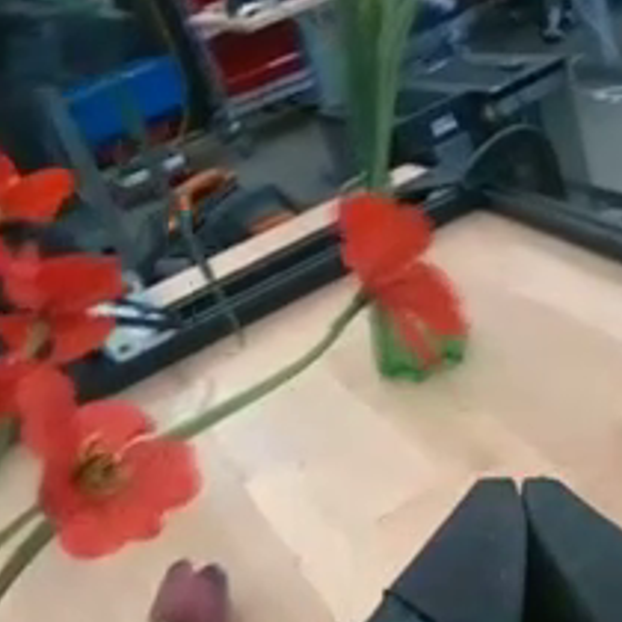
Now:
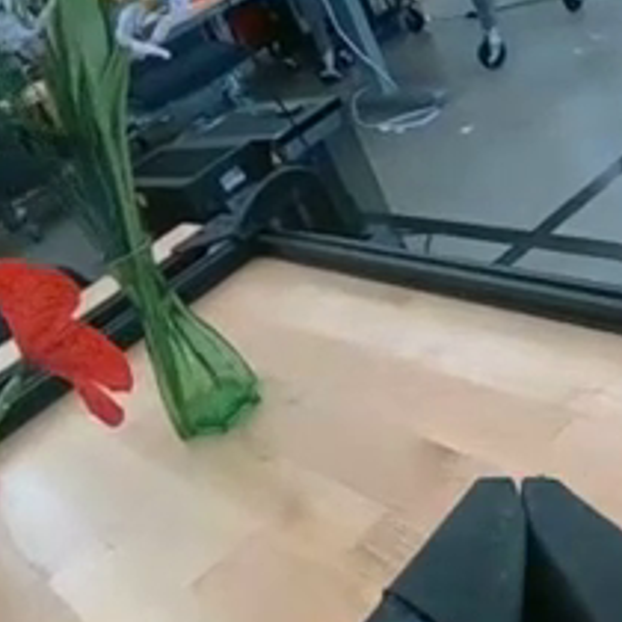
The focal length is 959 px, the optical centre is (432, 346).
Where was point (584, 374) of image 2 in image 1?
out of view
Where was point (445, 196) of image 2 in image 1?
out of view
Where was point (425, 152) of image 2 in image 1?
out of view
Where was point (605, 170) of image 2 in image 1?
out of view
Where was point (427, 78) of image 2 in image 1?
out of view
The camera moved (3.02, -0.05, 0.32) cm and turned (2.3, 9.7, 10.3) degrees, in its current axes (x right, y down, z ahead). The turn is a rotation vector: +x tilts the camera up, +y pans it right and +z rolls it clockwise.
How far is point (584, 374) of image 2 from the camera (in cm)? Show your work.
Same point in image 1: out of view, so can't triangulate
Depth by eye ≈ 51.9 cm
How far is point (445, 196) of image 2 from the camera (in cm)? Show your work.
Same point in image 1: out of view, so can't triangulate
Depth by eye ≈ 303.0 cm
